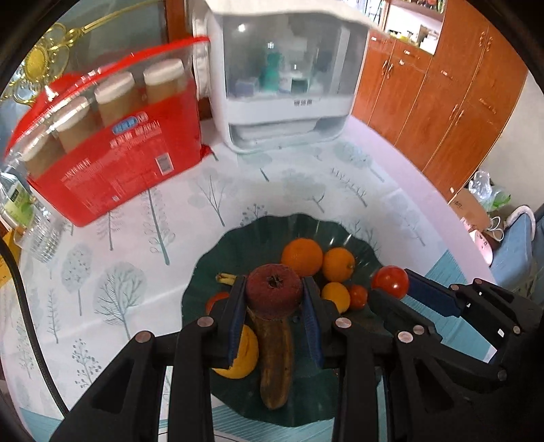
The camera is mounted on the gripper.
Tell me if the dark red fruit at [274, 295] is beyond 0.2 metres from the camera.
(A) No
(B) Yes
(A)
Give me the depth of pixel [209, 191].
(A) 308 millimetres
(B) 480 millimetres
(A)
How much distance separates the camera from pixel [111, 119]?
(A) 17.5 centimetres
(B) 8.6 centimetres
(A)
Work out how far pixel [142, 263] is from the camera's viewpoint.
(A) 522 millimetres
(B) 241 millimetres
(B)
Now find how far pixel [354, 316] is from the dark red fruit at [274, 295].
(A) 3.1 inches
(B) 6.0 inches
(B)
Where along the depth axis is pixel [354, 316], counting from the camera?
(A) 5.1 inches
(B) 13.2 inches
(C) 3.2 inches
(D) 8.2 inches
(D)
